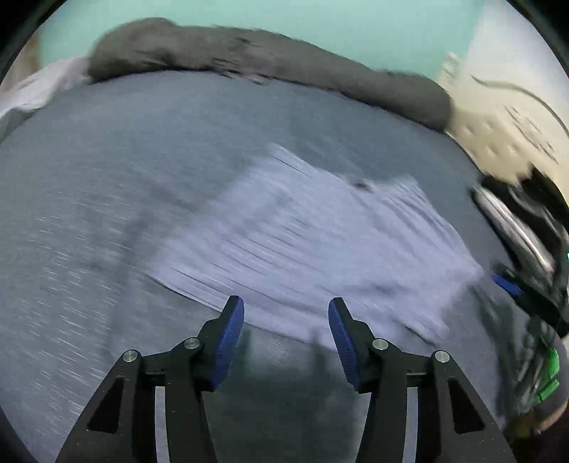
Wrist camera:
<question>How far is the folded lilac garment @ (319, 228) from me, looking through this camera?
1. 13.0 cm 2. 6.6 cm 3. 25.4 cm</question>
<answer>3</answer>
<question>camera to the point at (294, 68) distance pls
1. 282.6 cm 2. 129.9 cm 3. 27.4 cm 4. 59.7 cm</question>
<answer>4</answer>
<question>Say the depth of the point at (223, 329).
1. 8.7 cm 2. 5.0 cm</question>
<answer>1</answer>
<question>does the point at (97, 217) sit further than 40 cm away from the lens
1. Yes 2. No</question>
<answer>2</answer>
